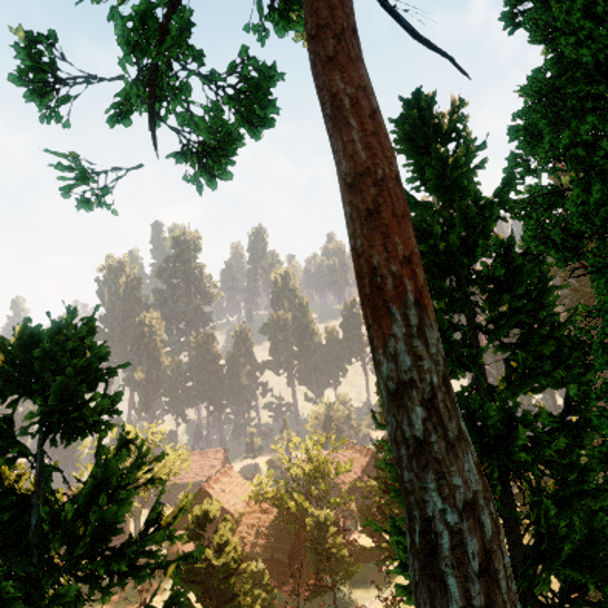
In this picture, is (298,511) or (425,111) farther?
(298,511)

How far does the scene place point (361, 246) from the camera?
8.06 m

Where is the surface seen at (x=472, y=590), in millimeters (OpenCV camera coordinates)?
(2121, 3495, 6402)

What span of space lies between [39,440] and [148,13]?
36.6ft

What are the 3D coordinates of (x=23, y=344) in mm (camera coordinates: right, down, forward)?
(-6945, 926, 13114)

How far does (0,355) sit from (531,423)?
1300cm

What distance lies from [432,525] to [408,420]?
133cm

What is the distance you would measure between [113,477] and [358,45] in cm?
1169

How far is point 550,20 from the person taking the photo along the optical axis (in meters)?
14.7

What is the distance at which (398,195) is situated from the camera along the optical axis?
8253 millimetres

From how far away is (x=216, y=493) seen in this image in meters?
68.9

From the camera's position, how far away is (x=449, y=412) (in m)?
7.20

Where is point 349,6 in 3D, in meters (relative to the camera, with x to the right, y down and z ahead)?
(0.96, -6.24, 9.68)

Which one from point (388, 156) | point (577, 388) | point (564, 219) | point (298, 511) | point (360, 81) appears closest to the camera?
point (388, 156)

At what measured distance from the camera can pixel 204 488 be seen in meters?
67.4

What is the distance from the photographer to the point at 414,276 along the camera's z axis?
7.85 m

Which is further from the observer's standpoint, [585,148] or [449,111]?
[449,111]

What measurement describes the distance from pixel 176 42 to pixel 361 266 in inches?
290

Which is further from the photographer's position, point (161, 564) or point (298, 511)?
point (298, 511)

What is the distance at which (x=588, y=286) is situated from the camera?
65.2 metres

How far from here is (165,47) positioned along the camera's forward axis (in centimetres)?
1099

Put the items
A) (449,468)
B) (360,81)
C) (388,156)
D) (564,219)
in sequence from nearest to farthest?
(449,468) → (388,156) → (360,81) → (564,219)

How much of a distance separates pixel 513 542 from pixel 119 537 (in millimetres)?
78287
